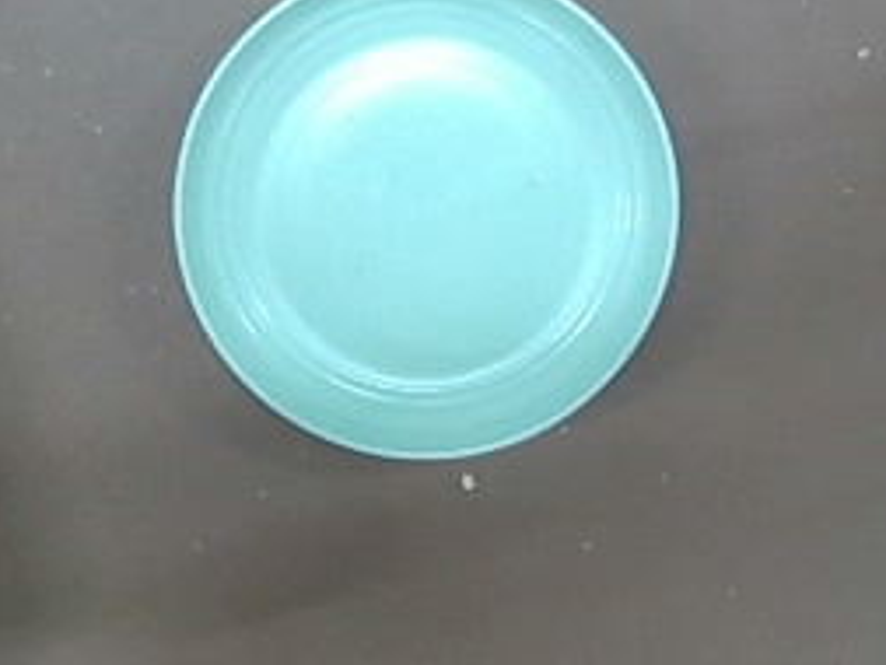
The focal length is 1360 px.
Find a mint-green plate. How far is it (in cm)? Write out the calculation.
Pixel: (425, 211)
Edges: (176, 208), (677, 208)
Size in the image = 677 - 176 = 501 px
True size ≈ 19.8 cm
Depth = focal length · true size / size in the image = 1360 · 19.8 / 501 = 53.7 cm
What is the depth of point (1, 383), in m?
0.565
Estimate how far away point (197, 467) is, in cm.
57.1
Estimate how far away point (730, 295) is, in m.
0.566
